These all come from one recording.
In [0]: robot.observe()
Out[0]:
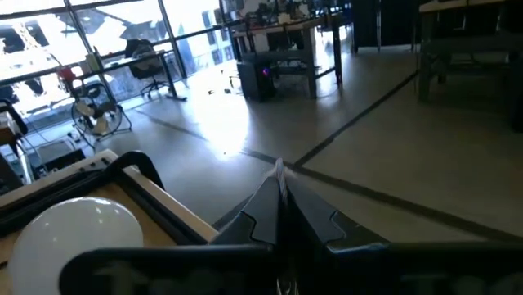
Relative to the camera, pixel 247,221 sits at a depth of 0.07 metres.
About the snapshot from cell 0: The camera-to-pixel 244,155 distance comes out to 2.23 metres.
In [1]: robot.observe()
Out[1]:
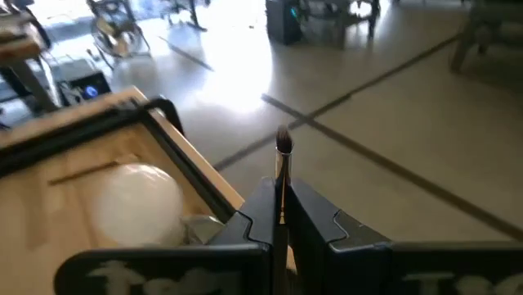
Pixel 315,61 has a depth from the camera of 2.76 metres.
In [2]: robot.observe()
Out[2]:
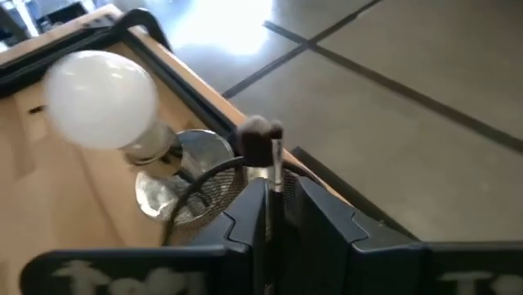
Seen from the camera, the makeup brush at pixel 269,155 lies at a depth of 0.14 metres.
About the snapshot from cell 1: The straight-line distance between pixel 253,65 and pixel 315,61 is 0.64 metres.
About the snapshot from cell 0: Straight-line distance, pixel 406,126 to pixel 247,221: 2.41 metres.
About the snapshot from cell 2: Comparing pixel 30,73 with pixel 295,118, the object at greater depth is pixel 295,118.
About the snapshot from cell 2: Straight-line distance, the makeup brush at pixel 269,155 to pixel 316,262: 0.06 metres.
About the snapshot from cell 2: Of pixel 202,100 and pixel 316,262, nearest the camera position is pixel 316,262.
